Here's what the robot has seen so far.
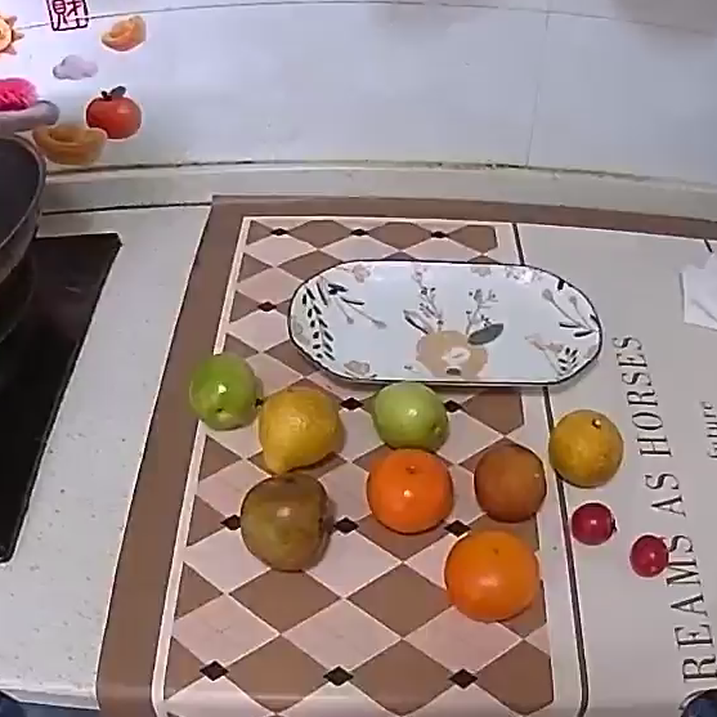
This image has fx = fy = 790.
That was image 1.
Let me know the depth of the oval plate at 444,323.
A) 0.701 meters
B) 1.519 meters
A
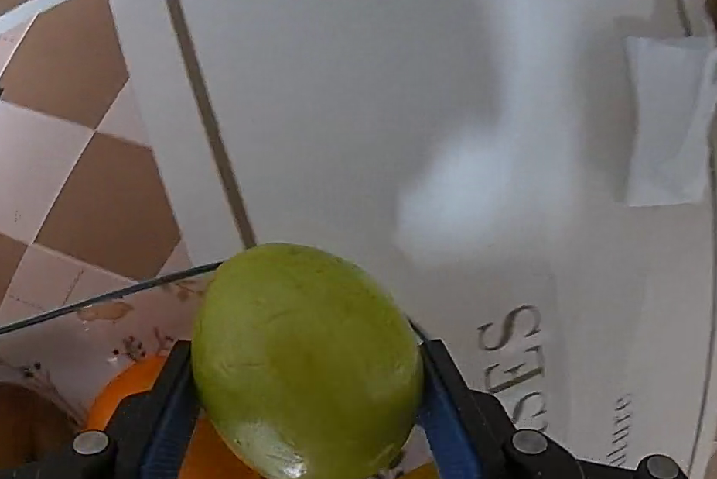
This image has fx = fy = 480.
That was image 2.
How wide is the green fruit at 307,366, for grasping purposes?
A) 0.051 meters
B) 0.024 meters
A
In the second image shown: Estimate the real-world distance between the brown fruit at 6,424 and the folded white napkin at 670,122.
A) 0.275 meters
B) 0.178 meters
A
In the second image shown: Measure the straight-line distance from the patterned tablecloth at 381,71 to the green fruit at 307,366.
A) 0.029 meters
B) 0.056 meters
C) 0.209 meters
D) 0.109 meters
D
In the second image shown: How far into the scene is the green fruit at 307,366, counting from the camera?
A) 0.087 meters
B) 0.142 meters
A
